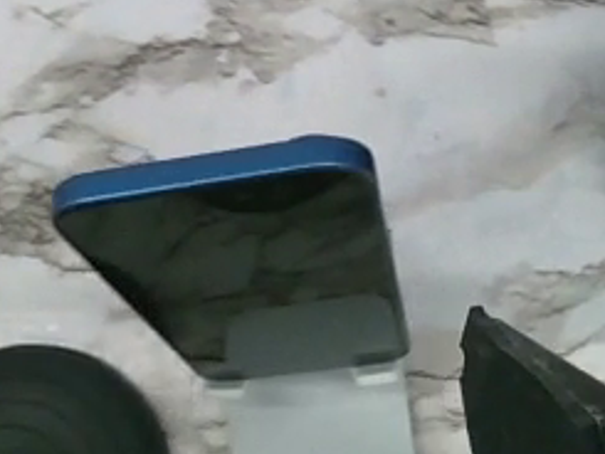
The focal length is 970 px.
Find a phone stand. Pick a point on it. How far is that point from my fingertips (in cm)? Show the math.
Where the fingertips would meet: at (196, 346), depth ≈ 14.9 cm
Phone stand: at (319, 435), depth ≈ 35.1 cm
Forward = object depth − fingertip depth = 35.1 − 14.9 = 20.2 cm
Right of the fingertips ≈ 3.6 cm
Down from the fingertips ≈ 5.9 cm
Distance = √(forward² + right² + down²) = √(20.2² + 3.6² + 5.9²) = 21.3 cm
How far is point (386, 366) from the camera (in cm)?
32.3
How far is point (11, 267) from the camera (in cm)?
39.7
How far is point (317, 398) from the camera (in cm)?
35.4
